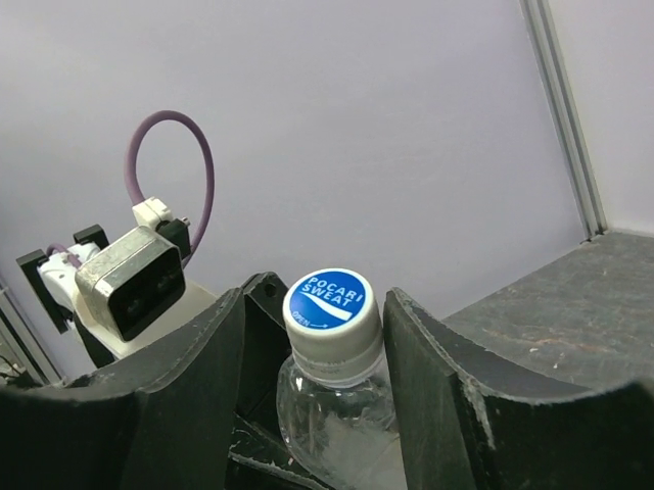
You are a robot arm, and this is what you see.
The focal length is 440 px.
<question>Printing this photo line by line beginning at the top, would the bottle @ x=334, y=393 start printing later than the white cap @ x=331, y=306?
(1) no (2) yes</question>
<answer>2</answer>
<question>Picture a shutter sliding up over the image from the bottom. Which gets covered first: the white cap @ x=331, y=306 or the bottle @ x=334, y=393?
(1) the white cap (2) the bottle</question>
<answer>2</answer>
